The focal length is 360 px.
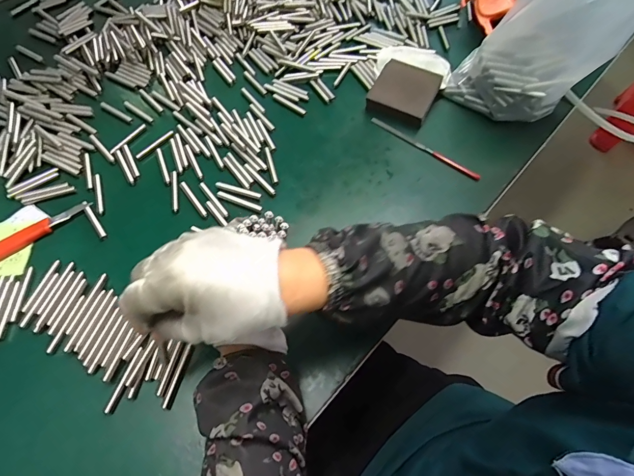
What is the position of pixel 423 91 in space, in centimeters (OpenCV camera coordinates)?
(14.2, -19.6, 49.1)

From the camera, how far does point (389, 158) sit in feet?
1.53

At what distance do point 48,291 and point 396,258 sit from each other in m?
0.35

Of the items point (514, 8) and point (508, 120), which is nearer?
point (514, 8)

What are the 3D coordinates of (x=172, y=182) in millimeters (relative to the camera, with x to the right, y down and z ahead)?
(-176, -67, 437)

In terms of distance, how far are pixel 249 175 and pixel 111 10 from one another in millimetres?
456

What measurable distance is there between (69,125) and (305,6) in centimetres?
41.6

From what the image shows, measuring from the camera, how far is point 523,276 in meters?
0.26

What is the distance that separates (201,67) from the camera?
0.55 m

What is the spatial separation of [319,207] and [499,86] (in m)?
0.28

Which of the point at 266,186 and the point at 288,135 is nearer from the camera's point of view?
the point at 266,186

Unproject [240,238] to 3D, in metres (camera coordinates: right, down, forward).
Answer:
(-0.055, 0.000, 0.256)

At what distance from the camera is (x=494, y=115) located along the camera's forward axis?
0.50 meters

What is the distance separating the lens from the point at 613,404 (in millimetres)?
222

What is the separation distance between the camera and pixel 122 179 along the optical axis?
0.44m

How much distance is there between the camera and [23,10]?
0.60 m

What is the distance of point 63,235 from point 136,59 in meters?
0.31

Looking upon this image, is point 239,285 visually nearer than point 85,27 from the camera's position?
Yes

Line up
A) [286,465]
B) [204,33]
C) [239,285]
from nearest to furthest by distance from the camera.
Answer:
[239,285] → [286,465] → [204,33]

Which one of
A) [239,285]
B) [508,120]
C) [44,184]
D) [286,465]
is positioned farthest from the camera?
[508,120]

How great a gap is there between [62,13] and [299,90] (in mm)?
458

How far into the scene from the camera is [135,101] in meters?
0.51

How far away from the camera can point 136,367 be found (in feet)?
1.07
